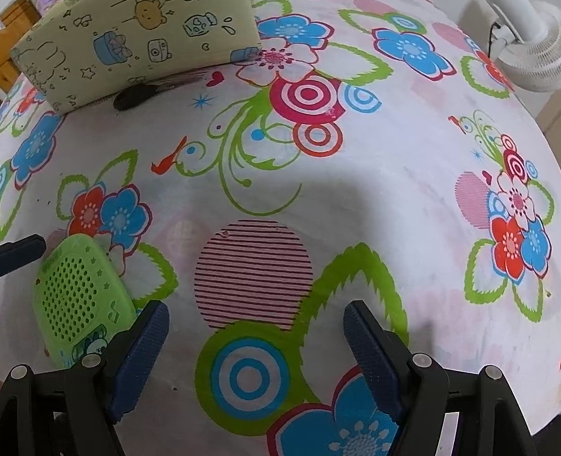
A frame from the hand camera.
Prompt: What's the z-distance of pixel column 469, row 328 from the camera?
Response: 0.111m

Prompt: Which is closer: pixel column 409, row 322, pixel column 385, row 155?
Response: pixel column 409, row 322

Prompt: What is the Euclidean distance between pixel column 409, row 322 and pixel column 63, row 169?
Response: 0.254m

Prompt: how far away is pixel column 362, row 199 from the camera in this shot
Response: 0.139m

